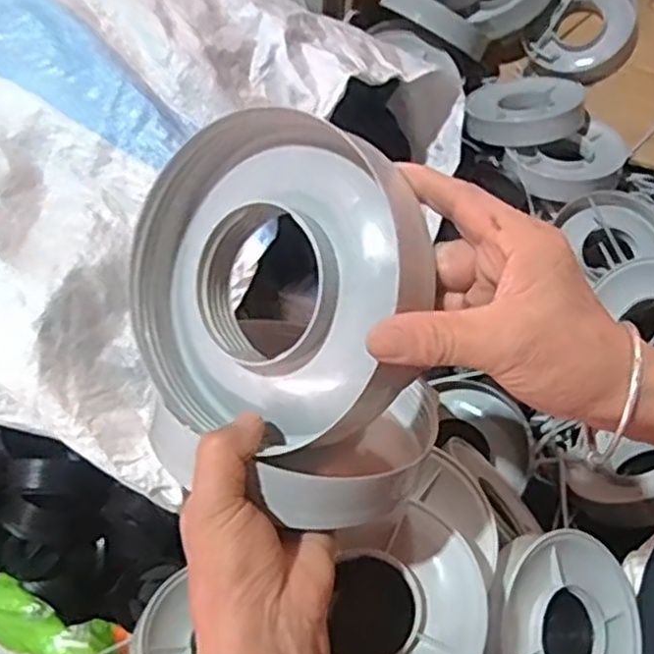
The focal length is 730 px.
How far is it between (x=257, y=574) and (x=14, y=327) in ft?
1.255

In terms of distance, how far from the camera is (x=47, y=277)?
628 millimetres

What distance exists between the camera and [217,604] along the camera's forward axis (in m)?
0.317

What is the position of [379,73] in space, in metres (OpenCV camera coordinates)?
(0.060, -0.263, 0.797)

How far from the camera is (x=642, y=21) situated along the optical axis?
39.52 inches

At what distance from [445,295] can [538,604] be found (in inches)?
11.88

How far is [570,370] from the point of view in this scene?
28.7 cm

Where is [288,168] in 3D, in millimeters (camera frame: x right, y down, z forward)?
(-16, -73, 359)

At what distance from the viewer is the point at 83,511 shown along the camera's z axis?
0.705 m

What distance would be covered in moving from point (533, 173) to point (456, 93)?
134mm

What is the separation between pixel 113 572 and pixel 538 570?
42.5cm

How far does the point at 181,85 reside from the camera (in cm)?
70.9

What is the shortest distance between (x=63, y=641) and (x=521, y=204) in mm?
699

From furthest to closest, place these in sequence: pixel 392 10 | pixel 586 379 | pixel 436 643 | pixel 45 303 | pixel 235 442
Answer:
1. pixel 392 10
2. pixel 45 303
3. pixel 436 643
4. pixel 235 442
5. pixel 586 379

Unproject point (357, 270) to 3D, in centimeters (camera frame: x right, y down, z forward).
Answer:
(1.6, -2.6, 35.3)

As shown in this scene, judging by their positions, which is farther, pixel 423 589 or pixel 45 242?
pixel 45 242

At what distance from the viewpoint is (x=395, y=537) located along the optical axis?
0.463 metres

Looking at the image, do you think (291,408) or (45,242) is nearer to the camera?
(291,408)

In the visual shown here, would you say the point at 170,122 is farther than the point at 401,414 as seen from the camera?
Yes

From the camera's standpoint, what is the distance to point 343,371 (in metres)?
0.359

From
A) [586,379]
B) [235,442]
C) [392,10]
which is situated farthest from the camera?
[392,10]

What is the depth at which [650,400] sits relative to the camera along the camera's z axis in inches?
11.51

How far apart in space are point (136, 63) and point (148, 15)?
0.048m
